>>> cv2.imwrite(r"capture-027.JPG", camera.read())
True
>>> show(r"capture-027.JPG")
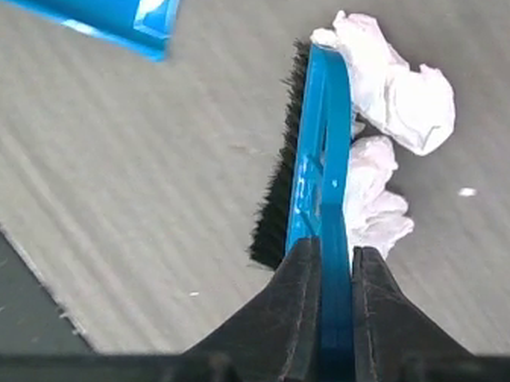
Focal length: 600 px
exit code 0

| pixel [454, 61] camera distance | 245 mm. |
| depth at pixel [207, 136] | 271 mm. |
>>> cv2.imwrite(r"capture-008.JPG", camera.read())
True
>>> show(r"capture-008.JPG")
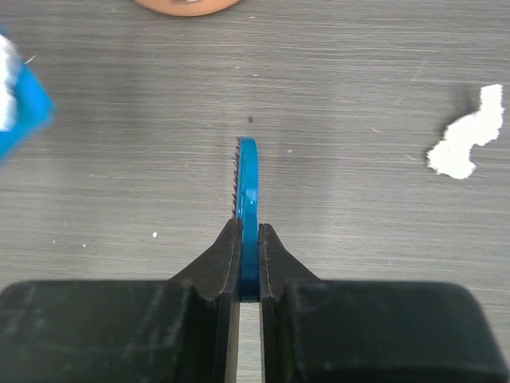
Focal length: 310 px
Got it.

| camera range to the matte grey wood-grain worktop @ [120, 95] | 341 mm. |
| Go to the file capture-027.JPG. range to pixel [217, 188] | 275 mm. |
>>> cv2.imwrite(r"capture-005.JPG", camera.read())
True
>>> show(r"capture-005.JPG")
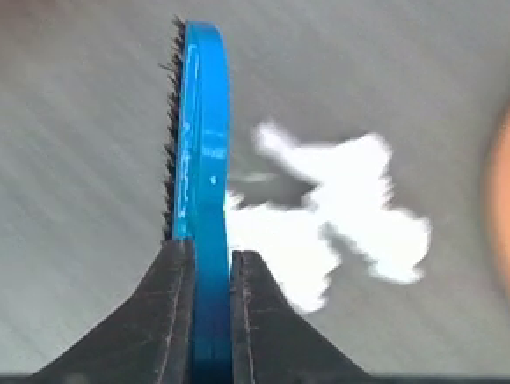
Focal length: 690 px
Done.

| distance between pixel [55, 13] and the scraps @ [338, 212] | 187 mm. |
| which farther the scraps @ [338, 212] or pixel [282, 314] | The scraps @ [338, 212]. |
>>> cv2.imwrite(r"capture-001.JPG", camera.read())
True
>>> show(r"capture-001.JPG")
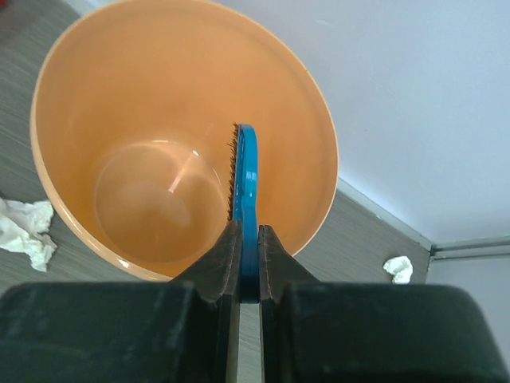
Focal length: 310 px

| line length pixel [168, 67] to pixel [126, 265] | 210 mm. |
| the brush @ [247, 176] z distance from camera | 145 mm. |
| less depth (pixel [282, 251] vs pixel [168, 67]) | Pixel [282, 251]. |
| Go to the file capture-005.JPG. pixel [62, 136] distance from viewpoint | 360 mm. |
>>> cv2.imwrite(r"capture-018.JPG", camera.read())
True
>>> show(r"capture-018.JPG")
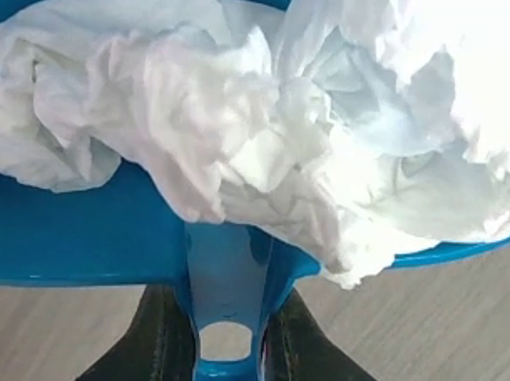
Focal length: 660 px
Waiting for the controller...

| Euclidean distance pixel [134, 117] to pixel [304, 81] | 24 mm. |
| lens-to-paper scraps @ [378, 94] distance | 83 mm. |
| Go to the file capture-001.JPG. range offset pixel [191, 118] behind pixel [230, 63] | 62 mm. |
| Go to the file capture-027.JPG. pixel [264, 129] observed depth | 266 mm. |
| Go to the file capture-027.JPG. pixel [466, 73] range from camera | 245 mm. |
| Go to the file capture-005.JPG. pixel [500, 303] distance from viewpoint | 383 mm. |
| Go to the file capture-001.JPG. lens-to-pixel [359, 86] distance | 422 mm. |
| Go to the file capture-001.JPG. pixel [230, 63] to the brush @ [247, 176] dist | 211 mm. |
